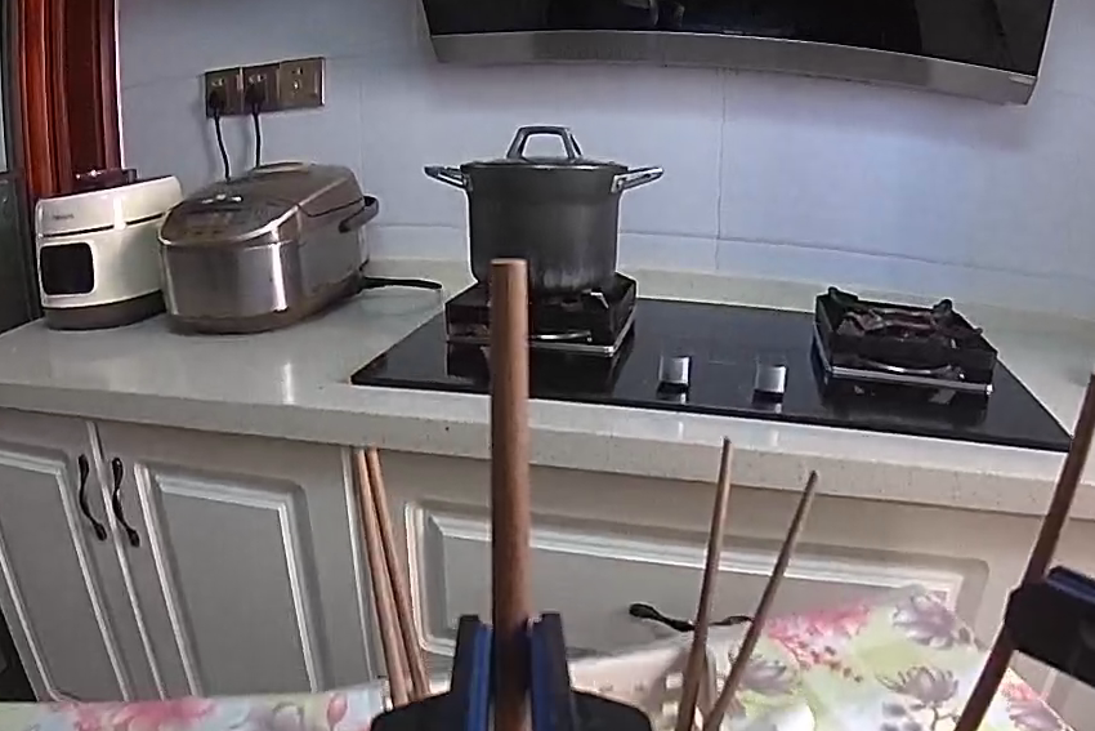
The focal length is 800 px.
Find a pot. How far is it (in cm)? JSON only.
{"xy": [546, 212], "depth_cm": 90.1}
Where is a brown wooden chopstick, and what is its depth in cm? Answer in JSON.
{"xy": [710, 729], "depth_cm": 33.9}
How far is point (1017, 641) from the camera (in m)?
0.156
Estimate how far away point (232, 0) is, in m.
1.239
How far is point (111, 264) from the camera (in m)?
1.101
